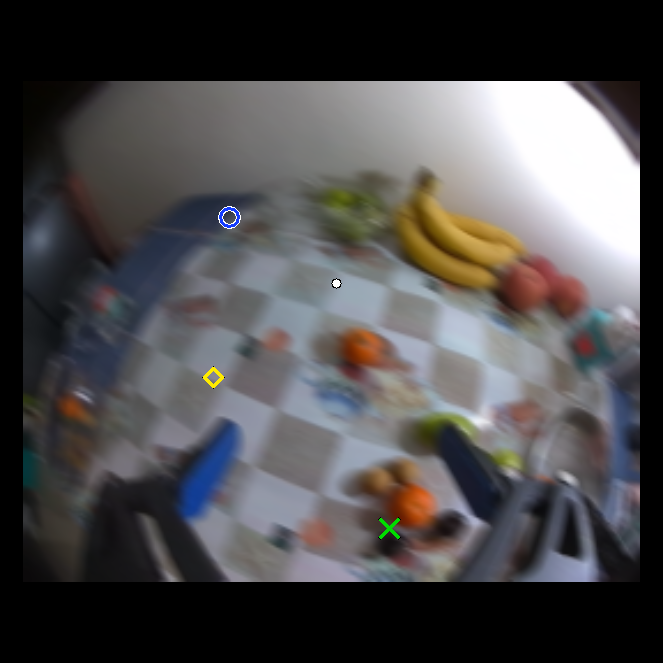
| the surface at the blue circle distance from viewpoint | 380 mm. |
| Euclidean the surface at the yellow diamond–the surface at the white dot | 187 mm. |
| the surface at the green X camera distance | 172 mm. |
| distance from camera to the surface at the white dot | 291 mm. |
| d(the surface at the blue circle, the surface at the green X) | 544 mm. |
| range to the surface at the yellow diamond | 237 mm. |
